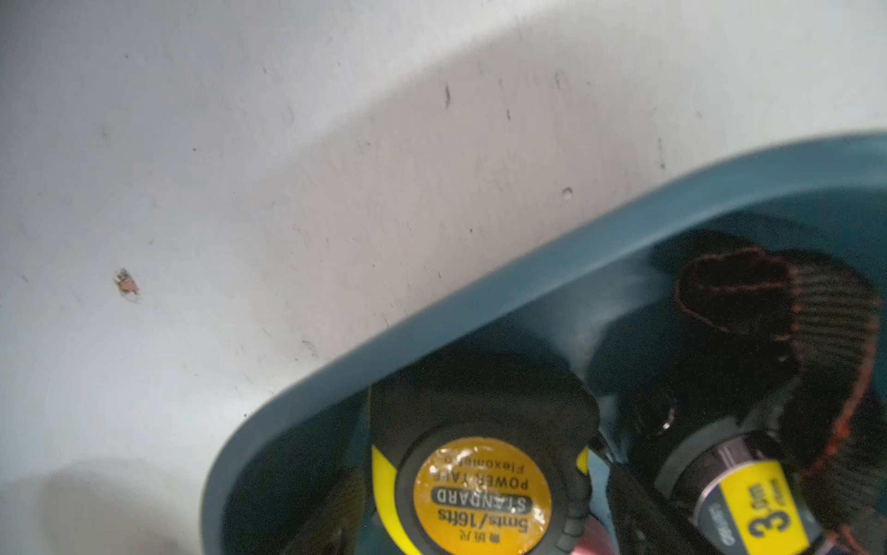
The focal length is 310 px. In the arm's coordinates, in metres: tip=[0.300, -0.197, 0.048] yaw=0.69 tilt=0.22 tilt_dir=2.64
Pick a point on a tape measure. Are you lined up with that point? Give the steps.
Tape measure: at (482, 490)
Going straight down, the gripper lands at: (463, 467)
Error right in the image ≈ 0.006 m
Error up in the image ≈ 0.006 m, ignoring height (the point only appears below the landing spot because of the viewpoint)
Image right, in the arm's axes = (cos(yaw), sin(yaw)) = (cos(0.69), sin(0.69)) = (0.771, 0.637)
Image up, in the arm's axes = (-sin(yaw), cos(yaw)) = (-0.637, 0.771)
Move = error right × image right + error up × image up = 0.006 × (0.771, 0.637) + 0.006 × (-0.637, 0.771) = (0.001, 0.008) m
New position = tip + move = (0.300, -0.197) + (0.001, 0.008) = (0.301, -0.189) m
Distance to move = √(0.001² + 0.008²) = 0.008 m
Lined up (within 0.02 m)? 0.008 < 0.02, so yes
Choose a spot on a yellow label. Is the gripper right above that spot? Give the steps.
Yellow label: at (762, 509)
Going straight down, the gripper lands at: (463, 467)
Error right in the image ≈ 0.083 m
Error up in the image ≈ -0.003 m
Image right, in the arm's axes = (cos(yaw), sin(yaw)) = (cos(0.69), sin(0.69)) = (0.771, 0.637)
Image up, in the arm's axes = (-sin(yaw), cos(yaw)) = (-0.637, 0.771)
Move = error right × image right + error up × image up = 0.083 × (0.771, 0.637) + (-0.003) × (-0.637, 0.771) = (0.066, 0.051) m
New position = tip + move = (0.300, -0.197) + (0.066, 0.051) = (0.366, -0.146) m
Distance to move = √(0.066² + 0.051²) = 0.083 m
Lined up (within 0.02 m)? 0.083 ≥ 0.02, so no
